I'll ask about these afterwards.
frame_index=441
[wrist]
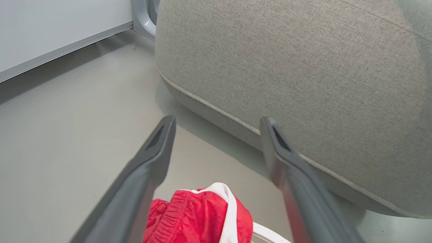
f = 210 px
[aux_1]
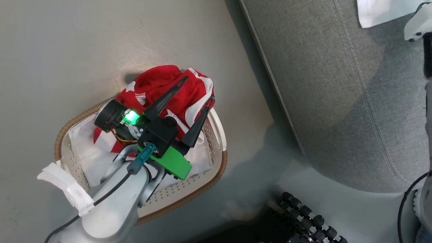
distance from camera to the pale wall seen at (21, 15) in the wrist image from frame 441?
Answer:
Around 0.344 meters.
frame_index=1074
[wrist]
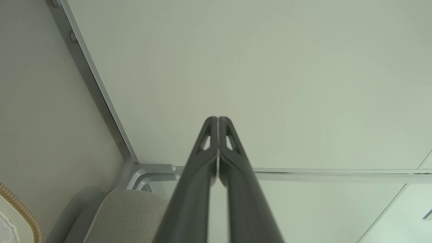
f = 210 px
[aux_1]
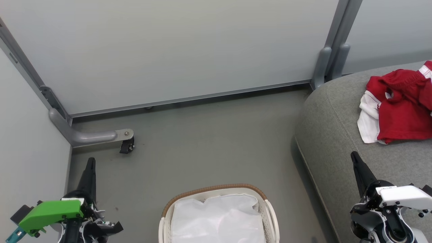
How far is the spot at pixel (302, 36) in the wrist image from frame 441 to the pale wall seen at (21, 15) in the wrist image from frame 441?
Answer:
Around 0.474 meters.
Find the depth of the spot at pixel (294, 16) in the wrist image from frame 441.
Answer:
Around 0.237 meters.
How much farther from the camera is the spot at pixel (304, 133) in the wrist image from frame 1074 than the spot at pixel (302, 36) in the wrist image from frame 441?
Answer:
0.489 meters.
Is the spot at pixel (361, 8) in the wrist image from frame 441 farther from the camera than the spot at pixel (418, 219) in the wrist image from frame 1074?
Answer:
No.
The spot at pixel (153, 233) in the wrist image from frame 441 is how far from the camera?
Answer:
Around 0.184 meters.
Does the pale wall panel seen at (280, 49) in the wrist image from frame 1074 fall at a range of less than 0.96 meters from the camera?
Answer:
Yes.
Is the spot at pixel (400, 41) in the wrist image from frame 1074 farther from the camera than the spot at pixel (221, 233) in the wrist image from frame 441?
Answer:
Yes.
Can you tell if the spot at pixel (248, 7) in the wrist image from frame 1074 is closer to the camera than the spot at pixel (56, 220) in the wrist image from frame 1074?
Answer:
Yes.
